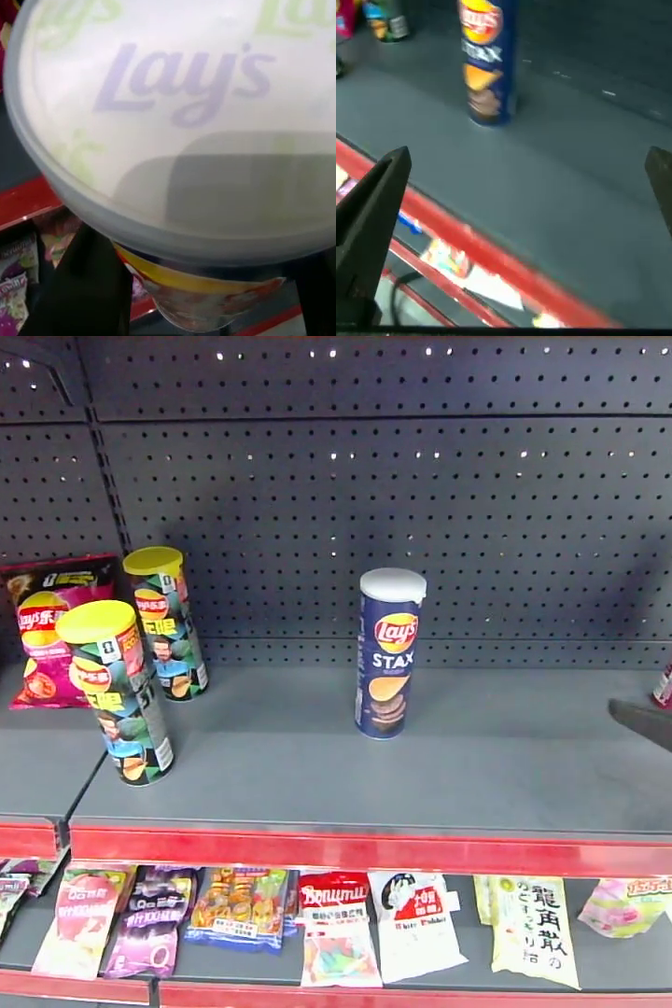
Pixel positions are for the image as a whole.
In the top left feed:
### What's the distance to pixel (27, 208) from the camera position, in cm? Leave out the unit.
38.9

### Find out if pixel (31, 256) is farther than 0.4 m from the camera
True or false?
true

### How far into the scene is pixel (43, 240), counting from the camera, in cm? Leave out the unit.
82.2

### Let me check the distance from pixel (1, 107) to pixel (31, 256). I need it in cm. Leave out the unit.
42.3

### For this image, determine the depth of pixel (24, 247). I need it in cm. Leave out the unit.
82.3

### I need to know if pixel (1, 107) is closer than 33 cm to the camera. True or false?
false

